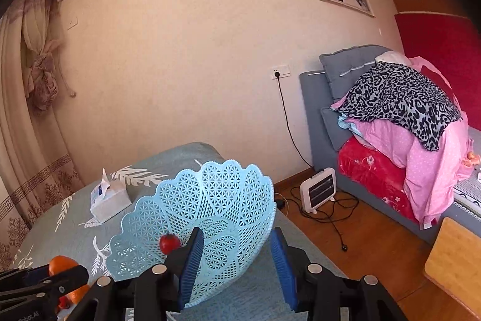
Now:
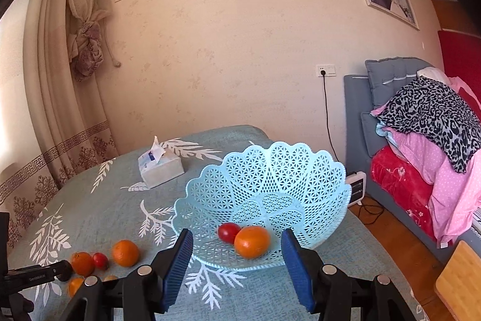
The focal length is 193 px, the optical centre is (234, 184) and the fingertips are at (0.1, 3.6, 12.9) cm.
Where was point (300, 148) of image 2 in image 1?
[230, 165]
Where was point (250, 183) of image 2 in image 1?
[186, 210]
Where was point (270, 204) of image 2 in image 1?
[205, 231]
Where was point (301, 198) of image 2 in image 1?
[235, 220]
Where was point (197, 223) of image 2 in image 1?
[134, 258]
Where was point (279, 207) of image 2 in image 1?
[213, 233]
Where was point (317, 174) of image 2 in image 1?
[249, 192]
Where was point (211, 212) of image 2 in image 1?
[148, 246]
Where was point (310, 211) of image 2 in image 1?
[244, 235]
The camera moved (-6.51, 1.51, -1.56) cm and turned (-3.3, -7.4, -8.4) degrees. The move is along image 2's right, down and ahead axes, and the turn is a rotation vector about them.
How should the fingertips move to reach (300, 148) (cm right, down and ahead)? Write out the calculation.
Same point in image 1: (230, 165)
Lens distortion: too large to triangulate
Depth by eye: about 27.0 cm
Right of the camera: about 9.7 cm
Down from the camera: about -5.4 cm
Offset = (right, down, depth) - fingertips = (9.7, -5.4, 27.0) - (0.1, 3.6, 12.9) = (9.6, -9.0, 14.1) cm
Would closing now pinch that exact spot? no
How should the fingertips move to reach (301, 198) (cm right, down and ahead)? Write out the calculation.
Same point in image 1: (235, 220)
Lens distortion: small
Corrected for the turn = (235, 220) rotated by (3.3, 7.4, 8.4) degrees = (255, 210)
Shift in x = 255 - 301 = -46 px
Pixels from centre = 255 - 234 = 21 px
Depth = (focal length * move right - pixels from centre * move ahead) / shift = (193 * (-6.51) - 21 * (-1.56)) / (-46) = (-1256.43 - (-32.76)) / (-46) = -1223.67 / (-46) = 26.6 cm
Right of the camera: about 9.5 cm
Down from the camera: about 1.9 cm
Offset = (right, down, depth) - fingertips = (9.5, 1.9, 26.6) - (0.1, 3.6, 12.9) = (9.4, -1.7, 13.7) cm
Would closing now pinch that exact spot? no
